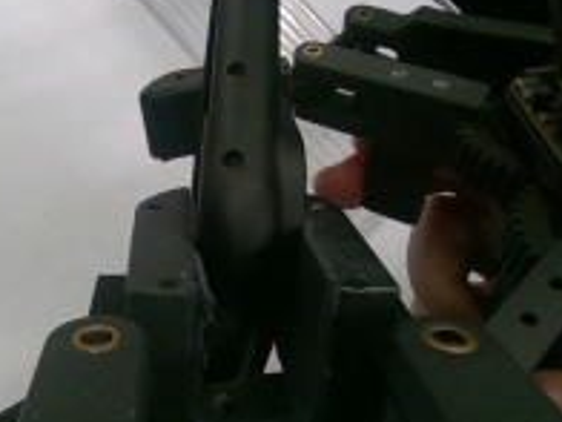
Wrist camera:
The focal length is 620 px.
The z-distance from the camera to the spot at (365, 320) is 8.0 cm.
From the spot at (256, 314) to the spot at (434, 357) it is 3.3 cm.
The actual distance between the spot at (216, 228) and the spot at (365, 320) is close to 2.6 cm.
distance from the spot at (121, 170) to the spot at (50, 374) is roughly 23.1 cm
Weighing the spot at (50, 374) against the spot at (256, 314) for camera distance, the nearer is the spot at (50, 374).
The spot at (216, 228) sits 9.3 cm from the camera.
